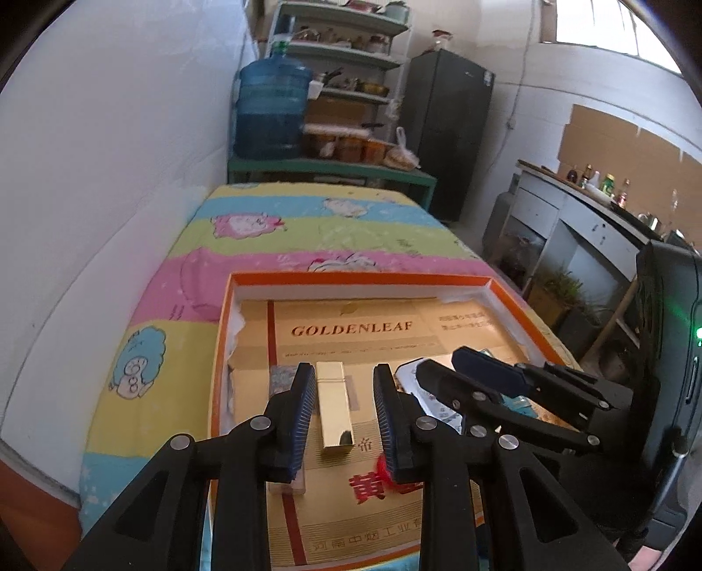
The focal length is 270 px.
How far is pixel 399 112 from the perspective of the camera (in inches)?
66.57

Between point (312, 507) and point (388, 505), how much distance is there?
44 millimetres

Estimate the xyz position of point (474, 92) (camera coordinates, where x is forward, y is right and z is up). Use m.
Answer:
(1.444, 0.987, 1.596)

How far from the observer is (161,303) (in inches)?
8.80

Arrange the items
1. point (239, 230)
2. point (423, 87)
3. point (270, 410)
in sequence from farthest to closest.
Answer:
point (423, 87)
point (239, 230)
point (270, 410)

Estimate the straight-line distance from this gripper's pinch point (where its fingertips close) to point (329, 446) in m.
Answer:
0.048

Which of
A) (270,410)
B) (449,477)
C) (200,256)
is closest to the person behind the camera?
(449,477)

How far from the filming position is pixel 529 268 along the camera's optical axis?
1.251m

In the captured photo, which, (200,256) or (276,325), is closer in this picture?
(276,325)

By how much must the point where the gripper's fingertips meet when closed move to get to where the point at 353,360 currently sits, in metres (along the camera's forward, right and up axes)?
(0.078, 0.006, -0.012)

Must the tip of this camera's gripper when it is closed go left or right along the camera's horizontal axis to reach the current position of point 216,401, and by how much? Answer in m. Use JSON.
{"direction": "left", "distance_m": 0.075}

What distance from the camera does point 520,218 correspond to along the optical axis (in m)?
1.214

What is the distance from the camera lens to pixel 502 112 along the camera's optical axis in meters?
1.570

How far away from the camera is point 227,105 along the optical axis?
23.40 inches

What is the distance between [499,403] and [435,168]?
213.9 cm

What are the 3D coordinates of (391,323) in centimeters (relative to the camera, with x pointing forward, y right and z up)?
(25.4, 4.3, -2.1)

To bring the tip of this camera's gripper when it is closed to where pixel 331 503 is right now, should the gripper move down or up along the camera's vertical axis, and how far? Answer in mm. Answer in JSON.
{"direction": "down", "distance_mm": 80}

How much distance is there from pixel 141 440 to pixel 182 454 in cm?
11.6

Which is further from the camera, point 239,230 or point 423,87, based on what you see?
point 423,87

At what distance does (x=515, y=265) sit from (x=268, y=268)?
60.05 inches

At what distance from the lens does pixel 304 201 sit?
0.511 meters

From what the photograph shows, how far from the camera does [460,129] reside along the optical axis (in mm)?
1655

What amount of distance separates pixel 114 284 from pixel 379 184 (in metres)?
2.281

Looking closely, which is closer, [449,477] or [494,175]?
[449,477]

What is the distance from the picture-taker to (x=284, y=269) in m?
0.303

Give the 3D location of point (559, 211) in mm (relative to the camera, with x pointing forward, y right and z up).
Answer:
(944, 1020, 429)

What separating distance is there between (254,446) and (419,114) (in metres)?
2.172
